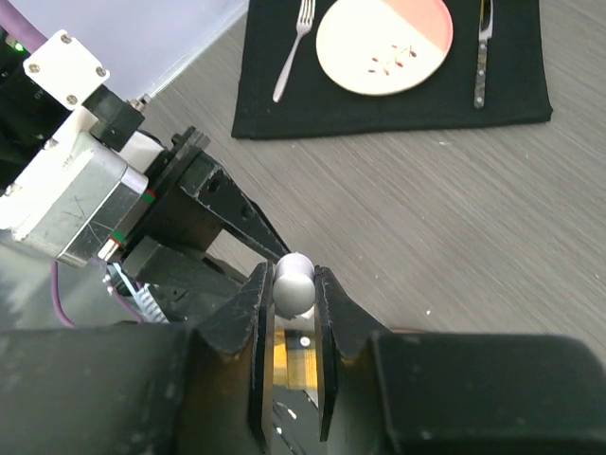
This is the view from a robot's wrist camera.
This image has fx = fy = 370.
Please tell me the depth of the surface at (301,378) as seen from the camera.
44.6 centimetres.
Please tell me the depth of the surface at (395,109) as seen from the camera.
54.7 centimetres.
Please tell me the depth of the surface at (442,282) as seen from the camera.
48.2 centimetres.
